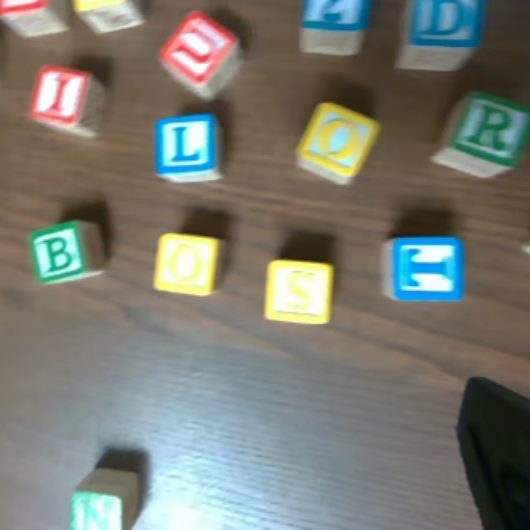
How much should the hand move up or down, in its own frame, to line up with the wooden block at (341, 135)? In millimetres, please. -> Up 24 mm.
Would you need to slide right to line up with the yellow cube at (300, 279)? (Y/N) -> Y.
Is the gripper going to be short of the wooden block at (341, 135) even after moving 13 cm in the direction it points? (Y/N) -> Y.
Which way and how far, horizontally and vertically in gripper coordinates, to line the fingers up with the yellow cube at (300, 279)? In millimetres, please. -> Right 51 mm, down 42 mm.
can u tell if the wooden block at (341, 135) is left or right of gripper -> Right.
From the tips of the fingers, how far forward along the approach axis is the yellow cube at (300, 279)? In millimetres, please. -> 147 mm.
